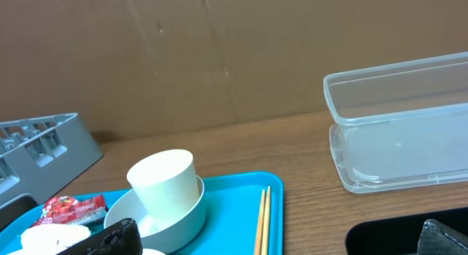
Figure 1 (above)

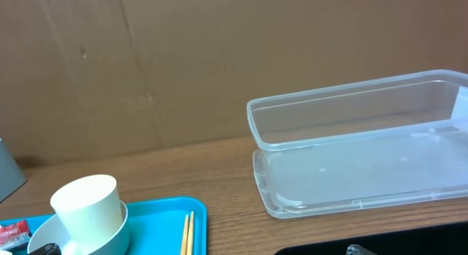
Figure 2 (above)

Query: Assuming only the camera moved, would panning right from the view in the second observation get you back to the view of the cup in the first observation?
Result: no
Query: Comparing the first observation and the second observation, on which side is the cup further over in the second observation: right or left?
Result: left
